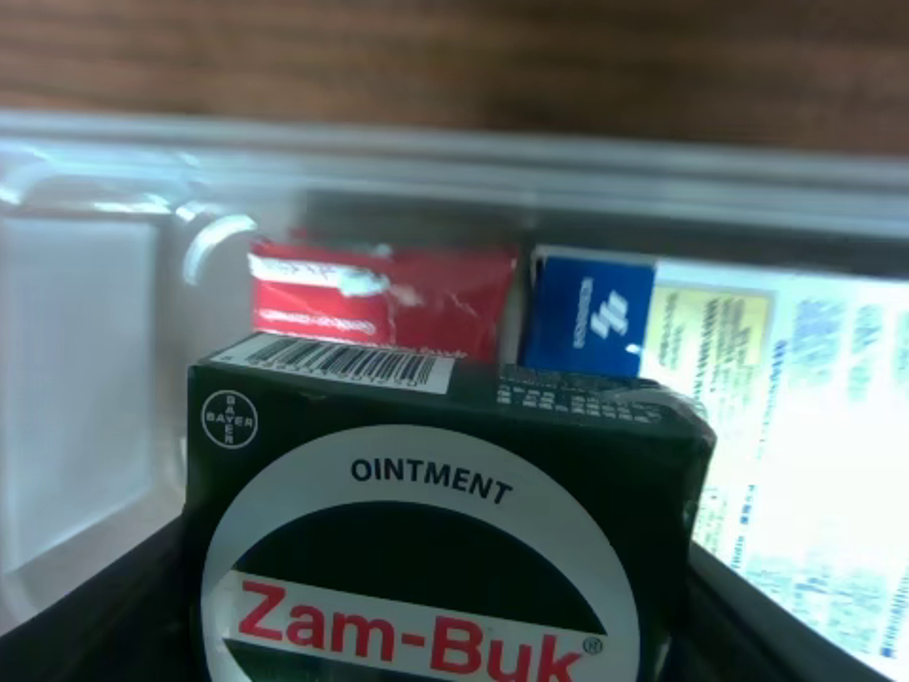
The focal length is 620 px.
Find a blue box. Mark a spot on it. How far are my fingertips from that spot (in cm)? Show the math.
Where the fingertips would meet: at (421, 564), depth ≈ 9.5 cm
Blue box: at (589, 290), depth ≈ 15.6 cm
Forward = object depth − fingertip depth = 15.6 − 9.5 = 6.1 cm
Right of the fingertips ≈ 4.3 cm
Down from the fingertips ≈ -4.7 cm
Total distance = √(forward² + right² + down²) = √(6.1² + 4.3² + (-4.7)²) = 8.8 cm
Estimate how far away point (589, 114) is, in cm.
17.5
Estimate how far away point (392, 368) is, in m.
0.084
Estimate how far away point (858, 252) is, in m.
0.167
